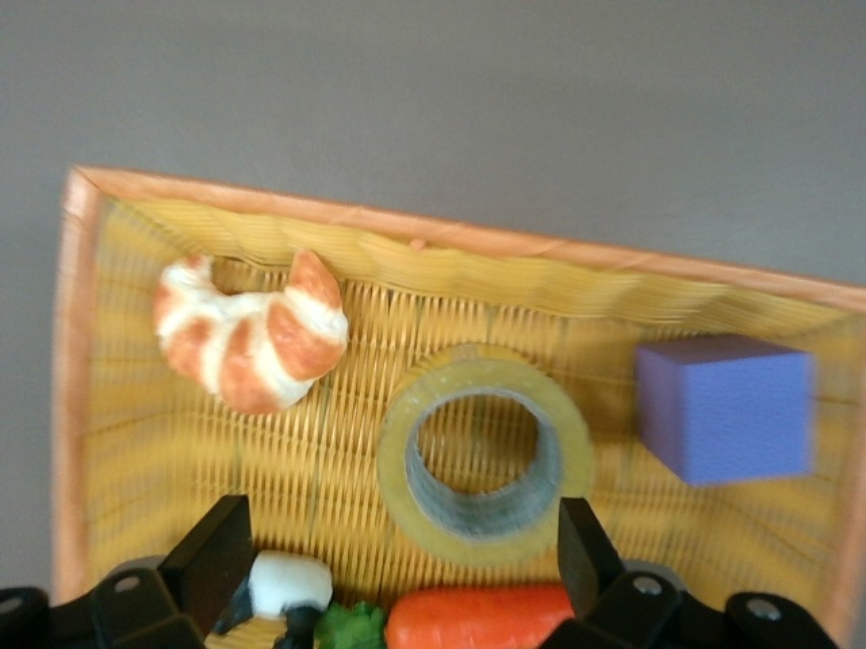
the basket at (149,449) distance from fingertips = 8.0 inches
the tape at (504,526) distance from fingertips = 5.2 inches
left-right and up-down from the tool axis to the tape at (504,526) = 1.8 inches right, 2.1 inches down
